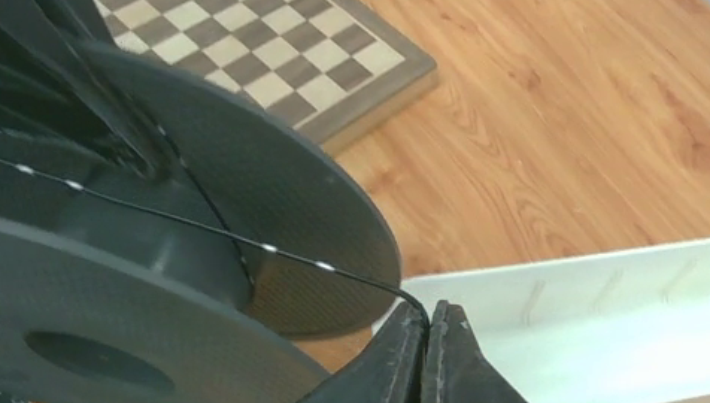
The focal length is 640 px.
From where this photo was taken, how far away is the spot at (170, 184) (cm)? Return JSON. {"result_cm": 24.0}
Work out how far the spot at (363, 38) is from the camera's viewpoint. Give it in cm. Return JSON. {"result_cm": 58.1}
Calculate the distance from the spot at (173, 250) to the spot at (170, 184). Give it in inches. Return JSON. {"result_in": 0.9}
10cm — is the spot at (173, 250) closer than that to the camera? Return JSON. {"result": false}
